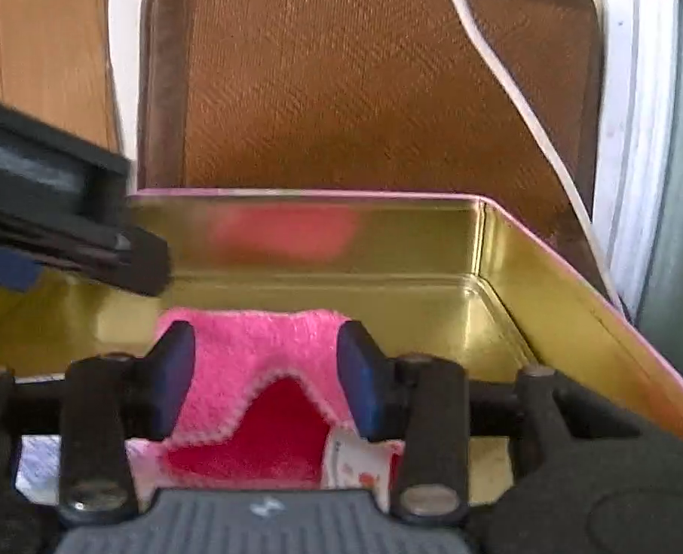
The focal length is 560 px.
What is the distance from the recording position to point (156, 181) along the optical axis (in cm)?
37.8

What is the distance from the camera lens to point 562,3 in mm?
379

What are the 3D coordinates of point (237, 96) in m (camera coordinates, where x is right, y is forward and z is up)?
(-0.070, 0.360, 0.122)

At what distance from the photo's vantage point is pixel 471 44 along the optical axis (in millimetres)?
375

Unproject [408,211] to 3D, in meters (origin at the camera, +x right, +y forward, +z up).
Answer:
(0.041, 0.341, 0.039)

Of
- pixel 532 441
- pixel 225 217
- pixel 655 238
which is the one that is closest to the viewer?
pixel 532 441

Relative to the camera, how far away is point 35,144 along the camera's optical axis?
0.293ft

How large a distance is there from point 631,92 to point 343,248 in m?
0.27

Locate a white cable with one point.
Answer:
[465, 5]

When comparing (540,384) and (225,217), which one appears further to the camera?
(225,217)

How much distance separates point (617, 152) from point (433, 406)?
41.6cm

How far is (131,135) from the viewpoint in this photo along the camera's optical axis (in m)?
0.38

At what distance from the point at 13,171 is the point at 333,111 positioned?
30.6cm

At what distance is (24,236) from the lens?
0.319 ft

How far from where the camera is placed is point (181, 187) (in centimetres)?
38.0

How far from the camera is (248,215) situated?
34.7cm

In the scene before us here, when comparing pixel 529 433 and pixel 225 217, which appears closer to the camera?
pixel 529 433

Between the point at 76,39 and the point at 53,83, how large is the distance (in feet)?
0.12
